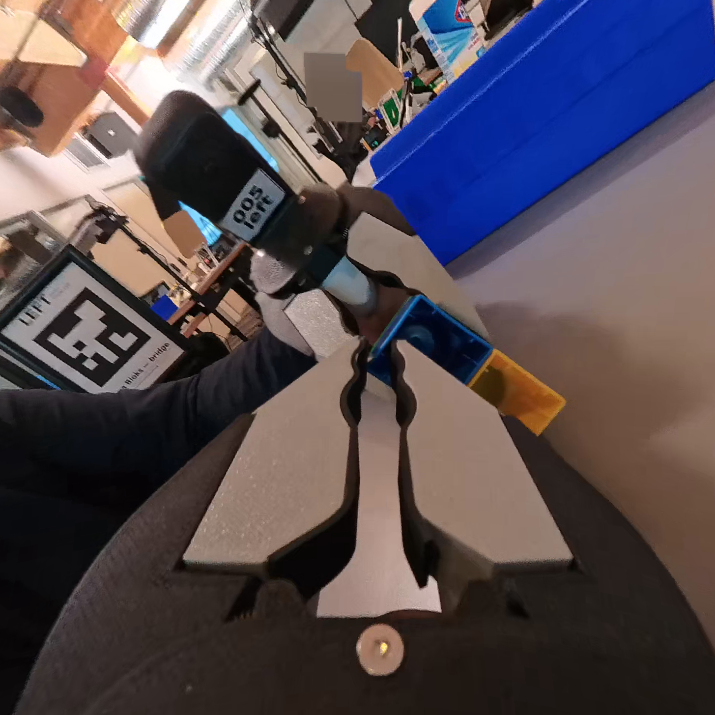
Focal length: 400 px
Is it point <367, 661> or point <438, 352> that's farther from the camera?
point <438, 352>

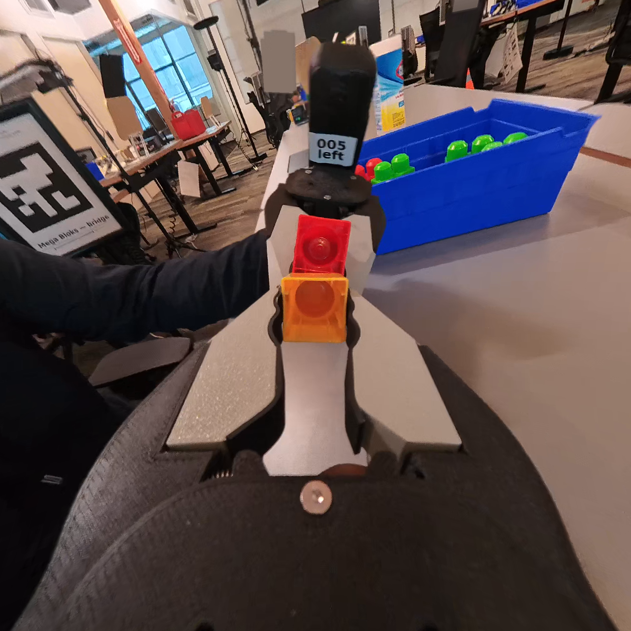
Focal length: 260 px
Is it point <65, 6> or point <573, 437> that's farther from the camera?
point <65, 6>

